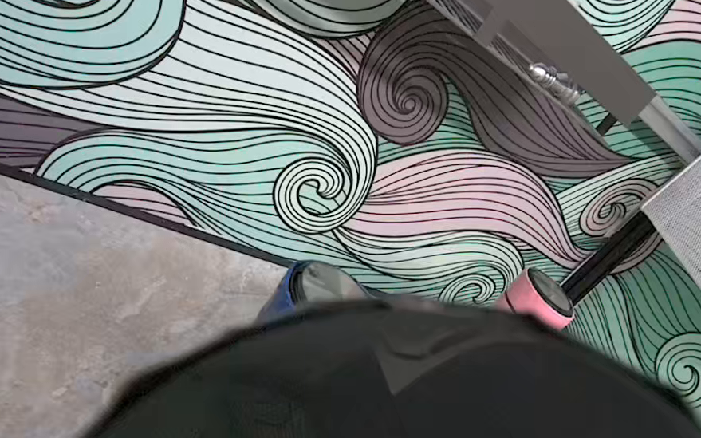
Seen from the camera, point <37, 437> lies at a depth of 37.1 centimeters.
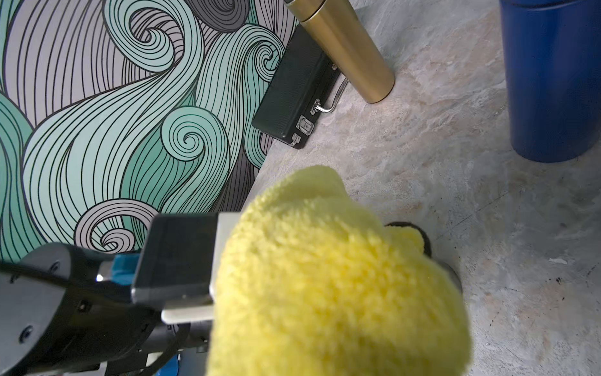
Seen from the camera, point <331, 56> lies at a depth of 34.1 centimeters.
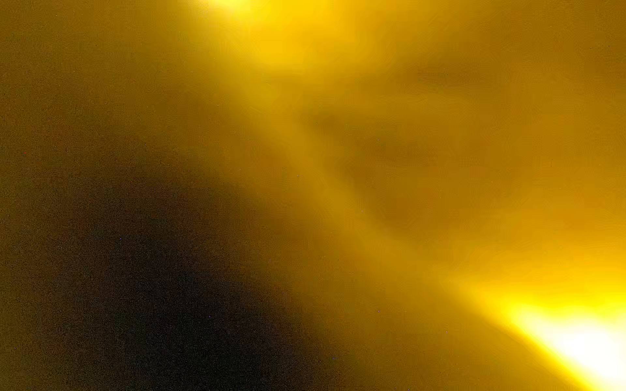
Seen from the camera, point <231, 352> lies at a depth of 2.4 centimeters.
